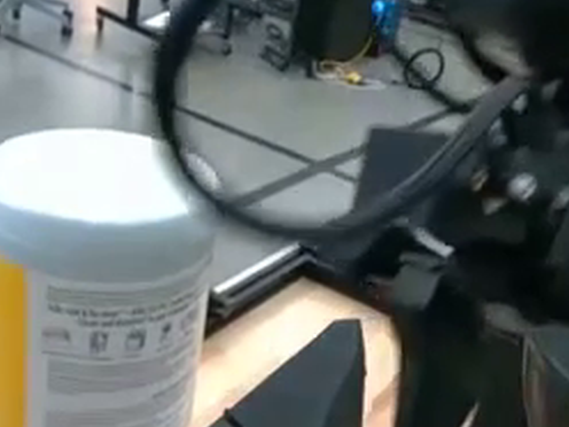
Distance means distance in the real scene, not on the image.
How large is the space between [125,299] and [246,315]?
326mm

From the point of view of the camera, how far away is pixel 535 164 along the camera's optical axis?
22.7cm

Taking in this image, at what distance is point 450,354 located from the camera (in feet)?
0.895

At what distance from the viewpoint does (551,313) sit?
24.1 centimetres

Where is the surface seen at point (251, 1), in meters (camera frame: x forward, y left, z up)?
(4.617, 0.187, 1.295)

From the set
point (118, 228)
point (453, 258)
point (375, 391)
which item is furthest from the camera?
point (375, 391)

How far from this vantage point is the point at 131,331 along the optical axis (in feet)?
1.096

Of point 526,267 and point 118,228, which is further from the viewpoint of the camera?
point 118,228

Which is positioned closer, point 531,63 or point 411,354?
point 531,63

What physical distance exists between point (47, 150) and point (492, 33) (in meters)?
0.220

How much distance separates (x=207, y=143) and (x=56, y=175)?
9.490 feet

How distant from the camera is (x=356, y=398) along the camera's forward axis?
3.53 inches

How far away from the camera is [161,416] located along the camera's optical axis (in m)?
0.368

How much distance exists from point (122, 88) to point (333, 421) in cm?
375.5

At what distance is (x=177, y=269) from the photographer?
1.097 ft

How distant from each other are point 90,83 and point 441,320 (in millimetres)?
3579

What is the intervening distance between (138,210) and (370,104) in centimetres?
384.5

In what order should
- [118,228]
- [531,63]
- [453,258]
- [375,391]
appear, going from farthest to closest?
1. [375,391]
2. [118,228]
3. [453,258]
4. [531,63]

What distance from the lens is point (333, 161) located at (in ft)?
10.707

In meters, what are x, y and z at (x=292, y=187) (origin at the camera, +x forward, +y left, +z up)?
(2.951, -0.041, 0.103)

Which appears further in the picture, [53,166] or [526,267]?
[53,166]

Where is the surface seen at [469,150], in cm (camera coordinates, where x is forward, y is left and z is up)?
(22.3, -5.7, 1.9)

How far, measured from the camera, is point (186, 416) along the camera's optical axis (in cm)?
39.3
